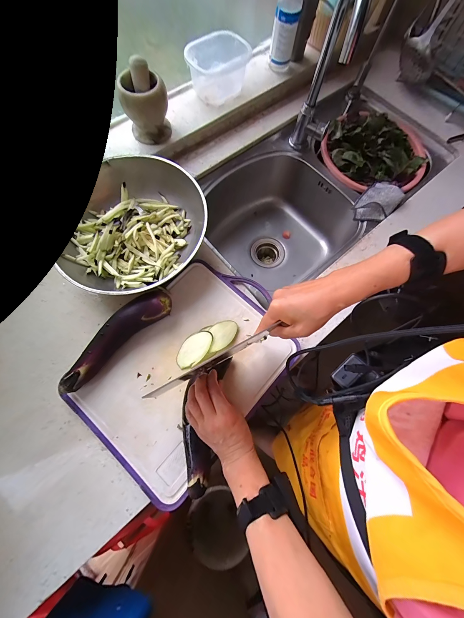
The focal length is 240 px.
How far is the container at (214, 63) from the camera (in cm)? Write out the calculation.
Edge pixels: (218, 30), (218, 106)
True size ≈ 19.3 cm
Size in the image = 106 - 30 = 76 px
Depth = focal length · true size / size in the image = 240 · 19.3 / 76 = 60.9 cm
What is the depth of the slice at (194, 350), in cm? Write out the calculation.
Edge pixels: (209, 332), (178, 367)
True size ≈ 9.0 cm
Size in the image = √((209 - 178)² + (367 - 332)²) = 47 px
Depth = focal length · true size / size in the image = 240 · 9.0 / 47 = 46.0 cm
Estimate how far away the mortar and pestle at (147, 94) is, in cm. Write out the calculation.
Edge pixels: (131, 56), (161, 143)
True size ≈ 20.7 cm
Size in the image = √((161 - 131)² + (143 - 56)²) = 92 px
Depth = focal length · true size / size in the image = 240 · 20.7 / 92 = 54.0 cm
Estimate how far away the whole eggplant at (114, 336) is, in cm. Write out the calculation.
Edge pixels: (58, 383), (167, 292)
True size ≈ 26.3 cm
Size in the image = √((167 - 58)² + (383 - 292)²) = 142 px
Depth = focal length · true size / size in the image = 240 · 26.3 / 142 = 44.5 cm
